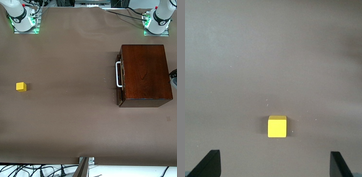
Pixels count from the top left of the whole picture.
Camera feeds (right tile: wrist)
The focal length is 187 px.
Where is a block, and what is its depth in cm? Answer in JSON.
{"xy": [276, 126], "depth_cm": 50.2}
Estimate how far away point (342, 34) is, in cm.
53.0
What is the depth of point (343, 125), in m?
0.555
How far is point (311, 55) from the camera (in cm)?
53.6
